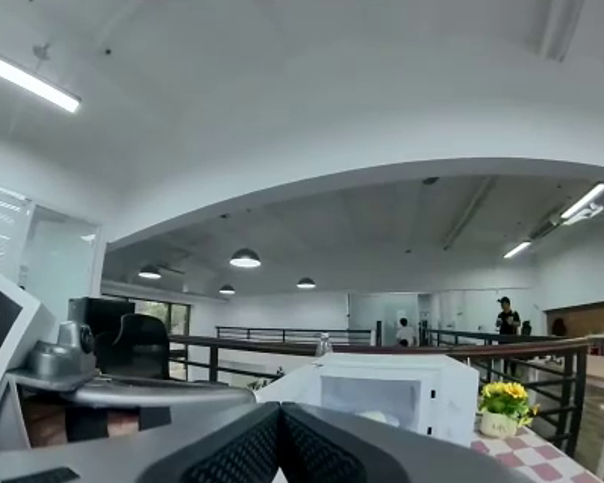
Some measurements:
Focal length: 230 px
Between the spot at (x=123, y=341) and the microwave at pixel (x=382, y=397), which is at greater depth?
spot at (x=123, y=341)
